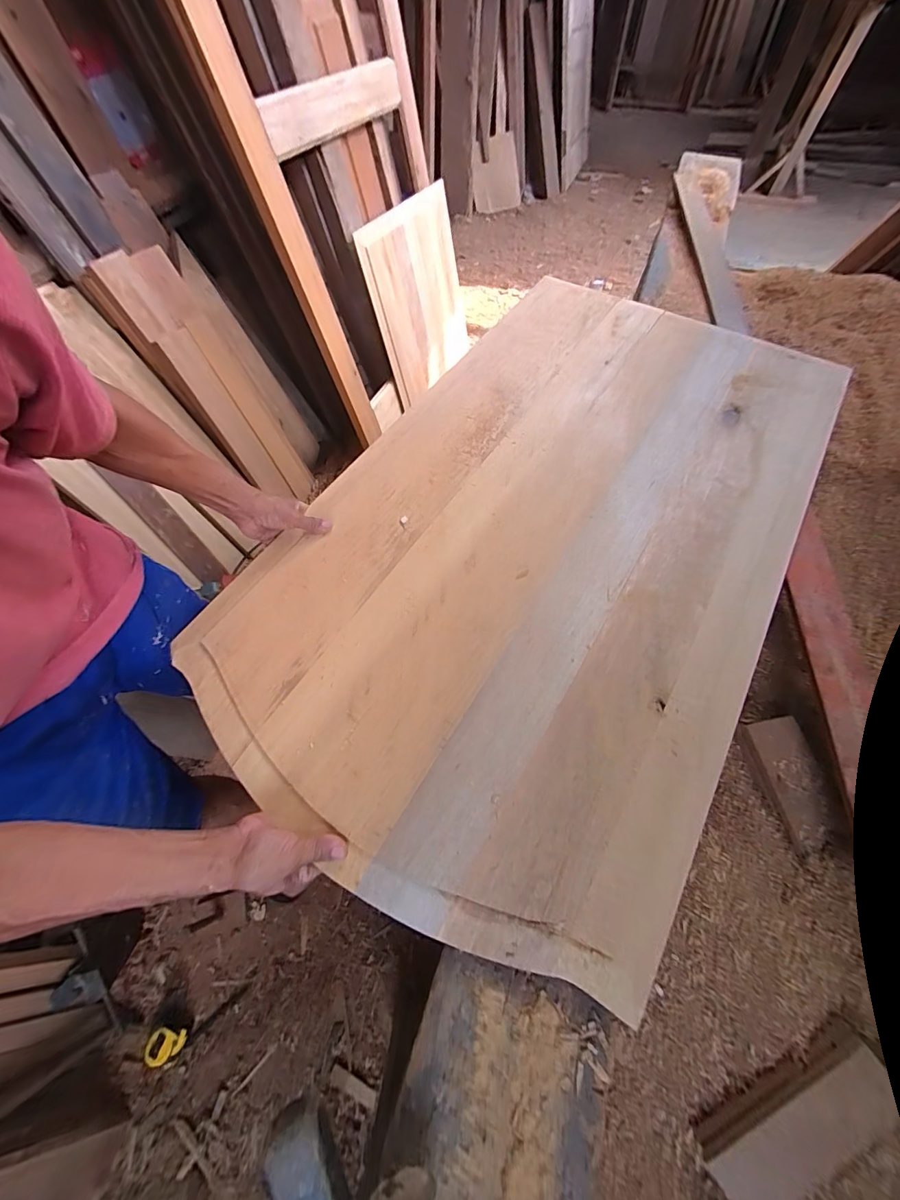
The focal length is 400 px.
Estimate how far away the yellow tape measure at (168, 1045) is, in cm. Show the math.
Edges: (181, 1028), (154, 1069)
Physical size ≈ 9.5 cm
Size in the image = √((181 − 154)² + (1069 − 1028)²) = 49 px
Depth = focal length × physical size ÷ size in the image = 400 × 9.5 ÷ 49 = 77.6 cm
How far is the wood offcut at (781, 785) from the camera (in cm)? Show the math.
Edges: (760, 721), (821, 850)
Physical size ≈ 21.1 cm
Size in the image = √((821 − 760)² + (850 − 721)²) = 143 px
Depth = focal length × physical size ÷ size in the image = 400 × 21.1 ÷ 143 = 59.0 cm
